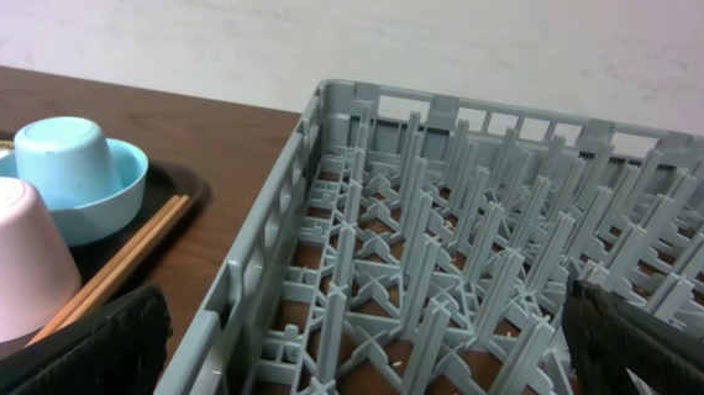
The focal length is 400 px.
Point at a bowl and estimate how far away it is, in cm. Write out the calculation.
Pixel: (21, 270)
Edge pixels: (23, 182), (23, 335)
Apparent size = 335 - 182 = 153 px
True size ≈ 9.5 cm
Depth = focal length × true size / apparent size = 400 × 9.5 / 153 = 24.8 cm
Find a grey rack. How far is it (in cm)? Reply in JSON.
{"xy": [405, 300], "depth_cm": 28.4}
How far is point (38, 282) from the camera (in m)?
0.246
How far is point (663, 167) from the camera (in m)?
0.483
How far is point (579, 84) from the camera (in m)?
0.551
